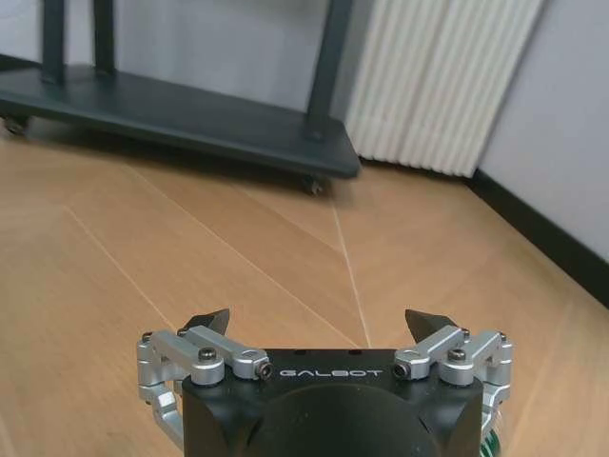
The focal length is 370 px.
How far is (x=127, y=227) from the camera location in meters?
0.504

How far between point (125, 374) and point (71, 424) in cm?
5.1

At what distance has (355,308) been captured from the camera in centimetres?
45.7

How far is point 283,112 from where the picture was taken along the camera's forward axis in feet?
3.123

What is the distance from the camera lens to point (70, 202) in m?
0.527

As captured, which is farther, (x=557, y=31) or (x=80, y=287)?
(x=557, y=31)

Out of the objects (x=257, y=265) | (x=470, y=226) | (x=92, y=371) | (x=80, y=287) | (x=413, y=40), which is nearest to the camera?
(x=92, y=371)

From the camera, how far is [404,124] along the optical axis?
3.114ft

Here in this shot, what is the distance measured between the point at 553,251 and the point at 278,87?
0.782 m

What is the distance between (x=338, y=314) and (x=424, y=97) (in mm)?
694

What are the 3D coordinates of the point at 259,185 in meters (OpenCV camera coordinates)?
(-0.079, -0.091, 0.729)

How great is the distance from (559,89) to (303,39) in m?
0.617

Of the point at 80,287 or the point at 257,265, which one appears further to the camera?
the point at 257,265

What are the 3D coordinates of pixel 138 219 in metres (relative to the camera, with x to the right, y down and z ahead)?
(-0.229, -0.018, 0.528)

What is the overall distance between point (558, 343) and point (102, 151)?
80.8cm

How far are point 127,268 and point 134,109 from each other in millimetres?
395

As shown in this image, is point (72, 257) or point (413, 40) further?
point (413, 40)

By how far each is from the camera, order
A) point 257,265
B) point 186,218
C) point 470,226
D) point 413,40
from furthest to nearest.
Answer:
point 413,40
point 470,226
point 186,218
point 257,265

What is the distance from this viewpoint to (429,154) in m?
0.981

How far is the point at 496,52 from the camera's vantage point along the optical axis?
2.860 feet

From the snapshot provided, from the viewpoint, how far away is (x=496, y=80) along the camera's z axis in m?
0.900

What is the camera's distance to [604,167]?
653mm

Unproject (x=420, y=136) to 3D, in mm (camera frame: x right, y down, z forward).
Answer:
(311, -246, 960)
